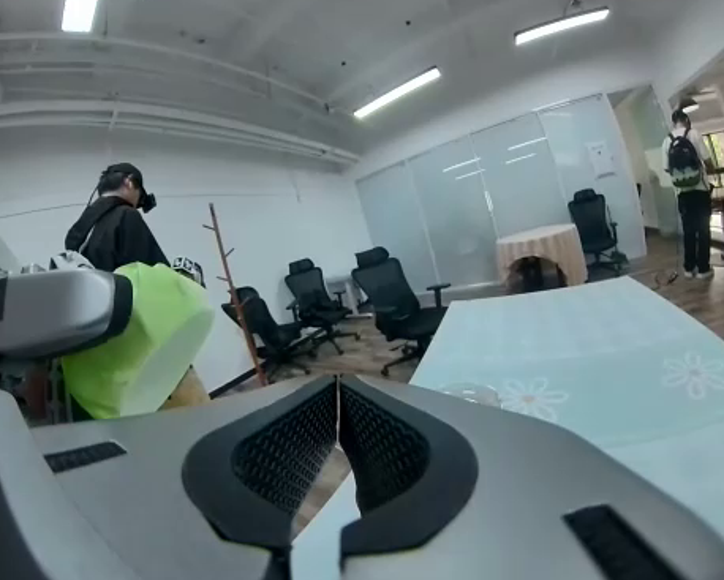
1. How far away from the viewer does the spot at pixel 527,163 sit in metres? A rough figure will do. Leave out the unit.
2.7
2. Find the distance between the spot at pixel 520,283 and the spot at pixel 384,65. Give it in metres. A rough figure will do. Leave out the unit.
3.5
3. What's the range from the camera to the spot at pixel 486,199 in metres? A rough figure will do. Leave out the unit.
3.2
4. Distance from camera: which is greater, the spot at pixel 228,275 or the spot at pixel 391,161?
spot at pixel 391,161
